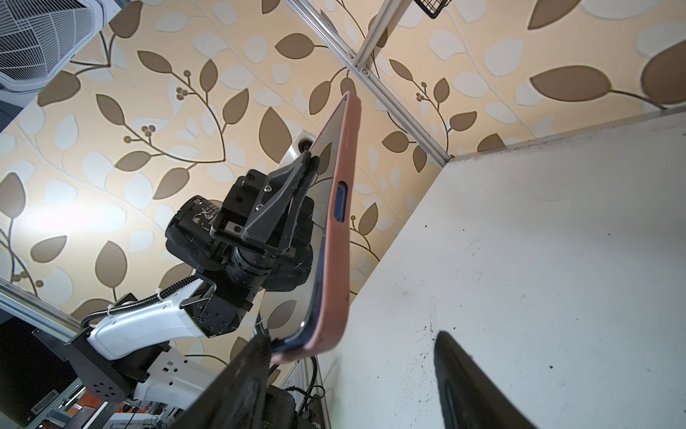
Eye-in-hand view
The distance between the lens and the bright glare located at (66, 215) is 61 centimetres.
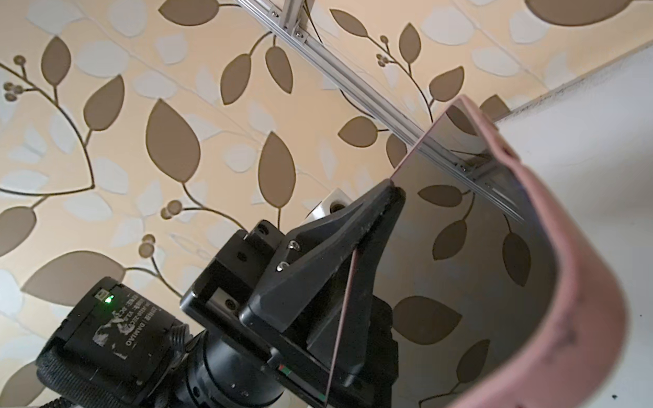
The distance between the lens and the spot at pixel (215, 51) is 77 centimetres.
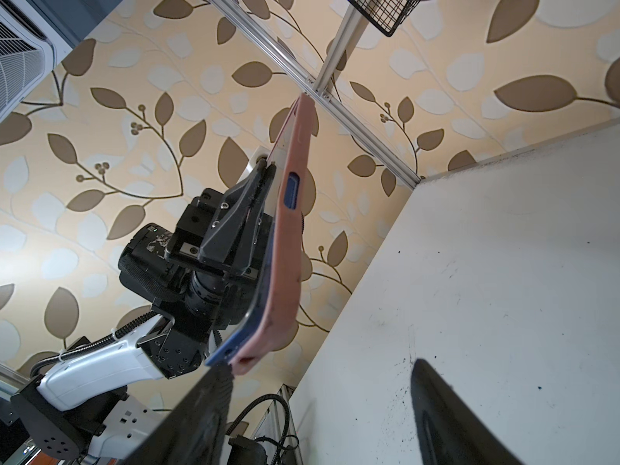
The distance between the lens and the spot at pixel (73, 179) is 67 centimetres.
